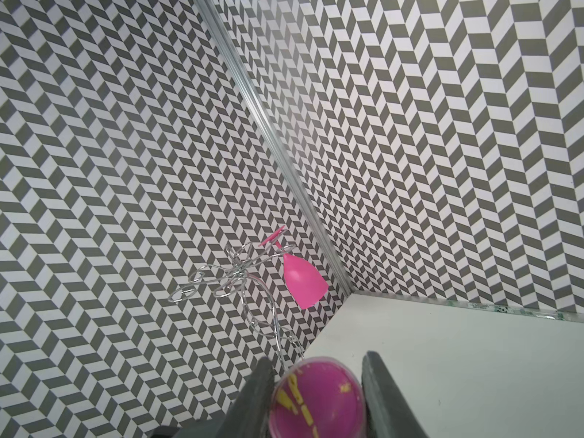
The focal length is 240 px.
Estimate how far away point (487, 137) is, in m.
0.373
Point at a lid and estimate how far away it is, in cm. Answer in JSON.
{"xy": [314, 407], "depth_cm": 7.9}
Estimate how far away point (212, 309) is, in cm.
61.5
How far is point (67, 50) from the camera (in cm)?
48.2
